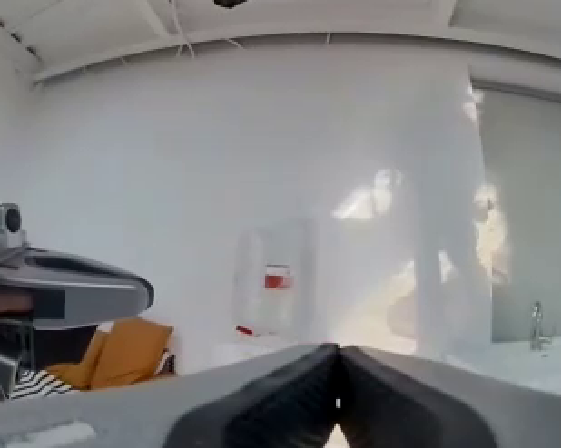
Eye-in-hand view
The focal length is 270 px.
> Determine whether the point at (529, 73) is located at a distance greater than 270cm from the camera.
No.
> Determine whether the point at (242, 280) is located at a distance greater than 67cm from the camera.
Yes.
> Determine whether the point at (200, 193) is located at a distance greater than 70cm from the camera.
Yes.
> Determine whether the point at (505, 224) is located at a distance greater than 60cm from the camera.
Yes.
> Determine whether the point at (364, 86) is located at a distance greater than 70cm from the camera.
Yes.
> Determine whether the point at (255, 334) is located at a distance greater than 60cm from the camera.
Yes.
